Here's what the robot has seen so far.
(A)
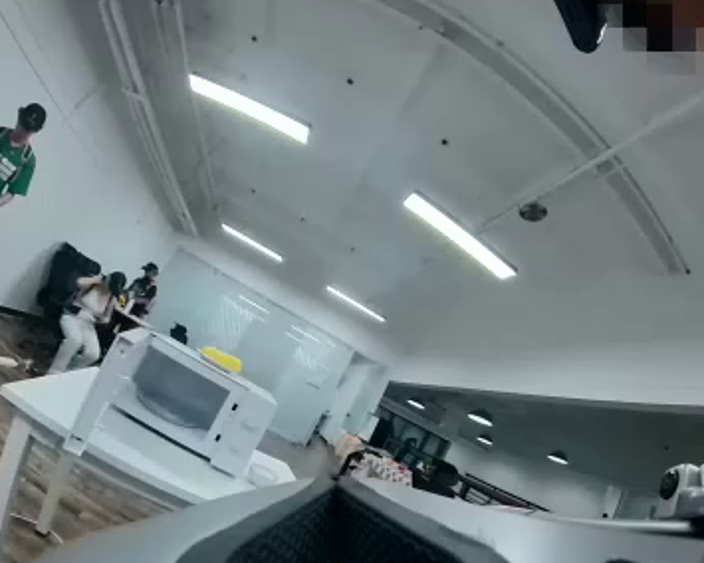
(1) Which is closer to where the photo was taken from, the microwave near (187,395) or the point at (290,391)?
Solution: The microwave near (187,395)
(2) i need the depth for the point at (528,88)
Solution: 1.80 metres
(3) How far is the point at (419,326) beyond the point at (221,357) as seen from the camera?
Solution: 5.56 metres
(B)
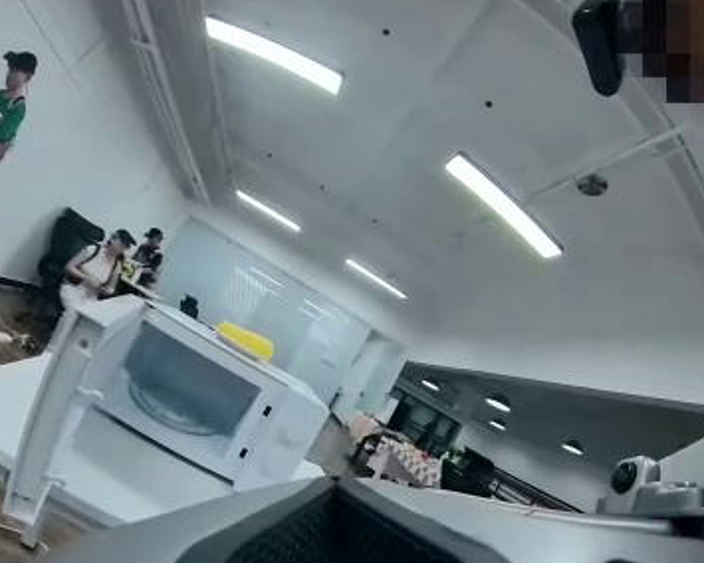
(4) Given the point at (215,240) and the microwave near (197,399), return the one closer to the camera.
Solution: The microwave near (197,399)
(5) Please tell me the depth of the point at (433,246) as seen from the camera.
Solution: 4.96 metres
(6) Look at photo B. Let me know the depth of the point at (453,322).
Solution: 5.16 metres
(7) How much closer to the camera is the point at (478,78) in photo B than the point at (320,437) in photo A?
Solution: 3.18 metres
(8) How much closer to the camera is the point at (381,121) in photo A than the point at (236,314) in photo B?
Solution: 2.37 metres
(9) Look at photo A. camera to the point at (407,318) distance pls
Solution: 6.57 metres
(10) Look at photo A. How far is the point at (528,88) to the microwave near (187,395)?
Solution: 2.67 metres
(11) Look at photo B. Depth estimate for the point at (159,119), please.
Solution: 3.60 metres
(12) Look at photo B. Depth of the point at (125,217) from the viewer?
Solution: 3.93 metres
